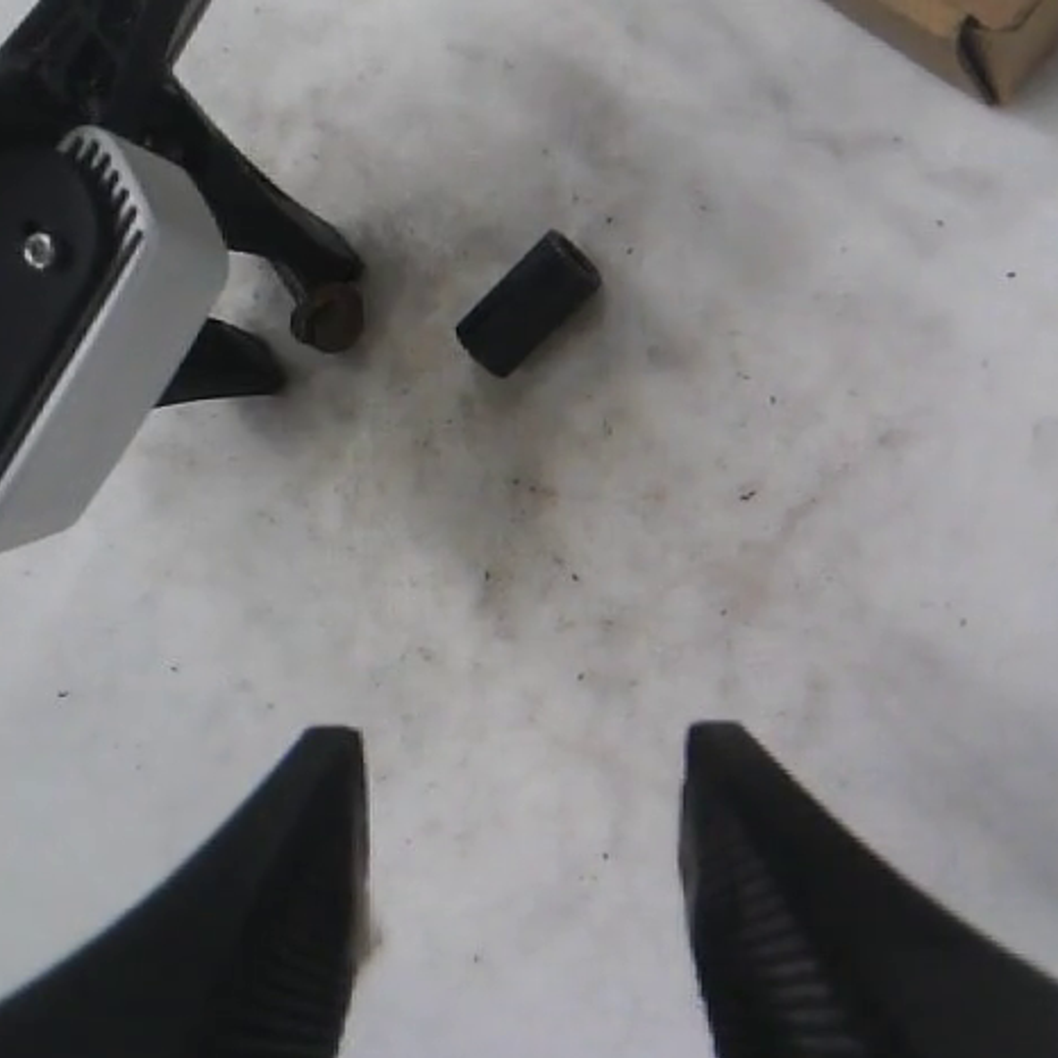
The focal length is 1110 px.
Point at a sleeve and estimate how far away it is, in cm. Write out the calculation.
Position in the image: (530, 303)
Opposite edges: (475, 359), (582, 251)
Span in pixels = sqrt((582 - 475)^2 + (359 - 251)^2) = 152 px
Physical span ≈ 3.6 cm
Depth = focal length * physical span / span in pixels = 1110 * 3.6 / 152 = 26.3 cm
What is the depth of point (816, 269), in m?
0.245
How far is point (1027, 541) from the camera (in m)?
0.223
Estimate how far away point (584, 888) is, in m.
0.263
